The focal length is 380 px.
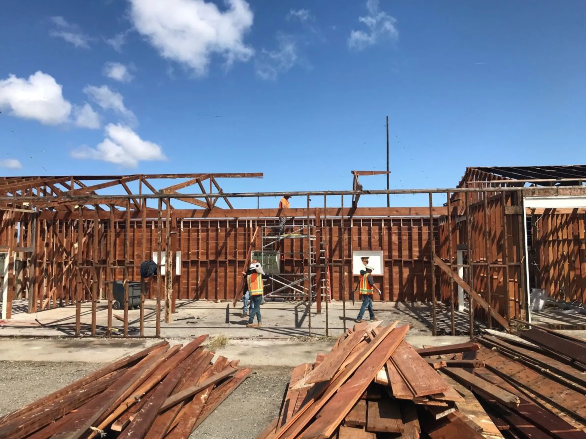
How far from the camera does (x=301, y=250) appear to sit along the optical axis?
16.9 metres

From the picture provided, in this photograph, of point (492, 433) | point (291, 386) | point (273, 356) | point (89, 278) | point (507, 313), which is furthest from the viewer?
point (89, 278)

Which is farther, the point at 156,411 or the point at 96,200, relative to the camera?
the point at 96,200

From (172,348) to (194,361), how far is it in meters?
0.56

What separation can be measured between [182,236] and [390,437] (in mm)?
15026

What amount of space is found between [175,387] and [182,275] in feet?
41.3

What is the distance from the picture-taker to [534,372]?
5504mm

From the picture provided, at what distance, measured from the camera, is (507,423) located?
13.6 feet

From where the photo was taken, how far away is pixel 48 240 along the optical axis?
15192mm

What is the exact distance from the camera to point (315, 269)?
16.4 metres

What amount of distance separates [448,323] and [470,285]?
2.06 metres

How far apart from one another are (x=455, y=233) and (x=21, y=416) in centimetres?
1299

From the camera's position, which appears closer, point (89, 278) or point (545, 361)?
point (545, 361)

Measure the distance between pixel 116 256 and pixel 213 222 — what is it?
4.74 metres

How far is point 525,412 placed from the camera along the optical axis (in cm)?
422

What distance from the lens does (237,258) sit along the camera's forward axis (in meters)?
16.9

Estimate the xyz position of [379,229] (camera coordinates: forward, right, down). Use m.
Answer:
(16.47, 3.75, 0.42)

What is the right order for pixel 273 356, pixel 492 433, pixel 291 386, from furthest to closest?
pixel 273 356 > pixel 291 386 > pixel 492 433

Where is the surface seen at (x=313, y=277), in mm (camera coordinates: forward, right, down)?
(15913, 848, 2416)

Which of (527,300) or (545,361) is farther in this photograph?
(527,300)

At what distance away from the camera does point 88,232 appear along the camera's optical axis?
16.7 meters

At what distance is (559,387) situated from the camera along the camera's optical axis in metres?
4.95

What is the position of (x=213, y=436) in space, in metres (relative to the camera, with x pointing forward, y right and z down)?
(4.50, -0.94, 2.56)
